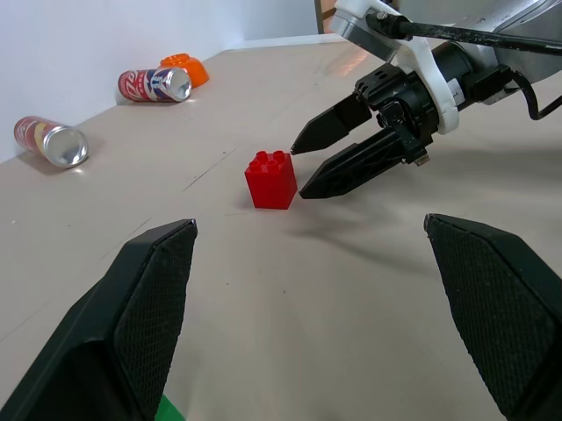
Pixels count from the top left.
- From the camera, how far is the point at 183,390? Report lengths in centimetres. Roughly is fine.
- 18 cm
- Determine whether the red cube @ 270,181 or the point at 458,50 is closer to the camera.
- the point at 458,50
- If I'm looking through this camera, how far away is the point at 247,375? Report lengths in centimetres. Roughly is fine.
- 18 cm
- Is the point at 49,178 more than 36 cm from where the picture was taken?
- yep
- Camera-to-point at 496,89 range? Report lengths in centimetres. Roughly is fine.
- 22 cm
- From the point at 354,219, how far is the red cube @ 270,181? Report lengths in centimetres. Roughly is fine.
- 7 cm
